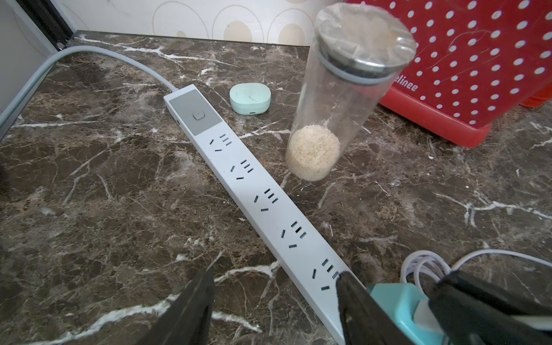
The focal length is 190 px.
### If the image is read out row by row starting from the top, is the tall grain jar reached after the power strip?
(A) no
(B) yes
A

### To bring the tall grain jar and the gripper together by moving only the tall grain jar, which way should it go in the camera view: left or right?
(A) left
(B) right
A

